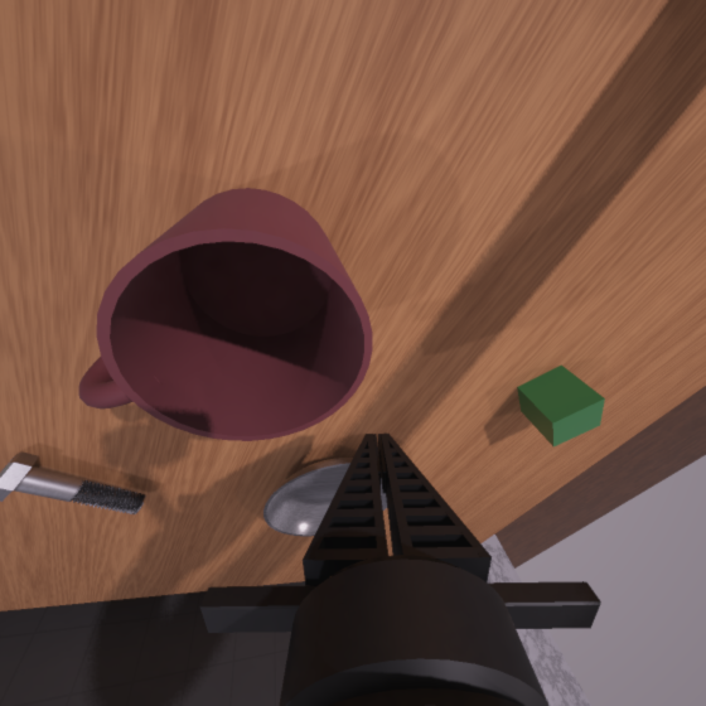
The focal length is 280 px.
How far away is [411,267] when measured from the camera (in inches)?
6.84

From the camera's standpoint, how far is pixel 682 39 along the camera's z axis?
135 mm

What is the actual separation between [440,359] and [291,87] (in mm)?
186

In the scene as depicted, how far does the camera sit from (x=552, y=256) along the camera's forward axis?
0.628 feet

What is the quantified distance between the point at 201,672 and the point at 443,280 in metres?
0.568

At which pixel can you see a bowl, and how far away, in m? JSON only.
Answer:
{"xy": [306, 497], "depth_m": 0.299}

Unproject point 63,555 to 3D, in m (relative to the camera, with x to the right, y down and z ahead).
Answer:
(-0.280, 0.196, 0.272)

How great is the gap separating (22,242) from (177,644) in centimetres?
52.0

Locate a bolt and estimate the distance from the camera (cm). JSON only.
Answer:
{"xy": [64, 487], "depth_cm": 19.7}

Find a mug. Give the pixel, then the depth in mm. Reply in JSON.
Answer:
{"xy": [233, 324], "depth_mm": 166}

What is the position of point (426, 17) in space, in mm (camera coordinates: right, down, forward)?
(29, -133, 111)

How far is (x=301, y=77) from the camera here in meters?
0.114

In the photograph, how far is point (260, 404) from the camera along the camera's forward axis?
129mm

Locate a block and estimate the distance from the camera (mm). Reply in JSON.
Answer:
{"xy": [560, 405], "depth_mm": 243}

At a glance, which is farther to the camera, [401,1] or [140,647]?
[140,647]

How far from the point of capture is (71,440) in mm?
194

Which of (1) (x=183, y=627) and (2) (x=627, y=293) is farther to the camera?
(1) (x=183, y=627)

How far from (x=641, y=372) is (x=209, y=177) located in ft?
1.409

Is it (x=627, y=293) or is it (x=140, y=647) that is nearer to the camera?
(x=627, y=293)

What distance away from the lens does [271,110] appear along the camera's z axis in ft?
0.386

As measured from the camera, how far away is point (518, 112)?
13.8cm
